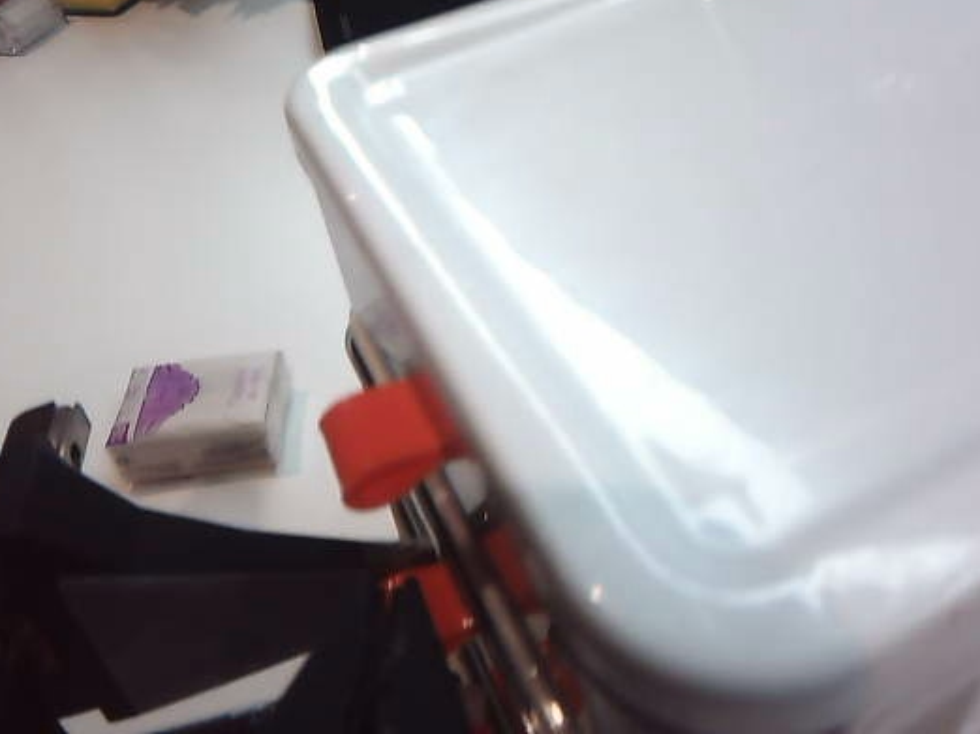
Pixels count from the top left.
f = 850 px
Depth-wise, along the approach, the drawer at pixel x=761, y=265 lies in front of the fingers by 0.035 m.
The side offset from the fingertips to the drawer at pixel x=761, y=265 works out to 0.046 m to the right.
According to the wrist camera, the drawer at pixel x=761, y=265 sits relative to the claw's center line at 0.025 m up.
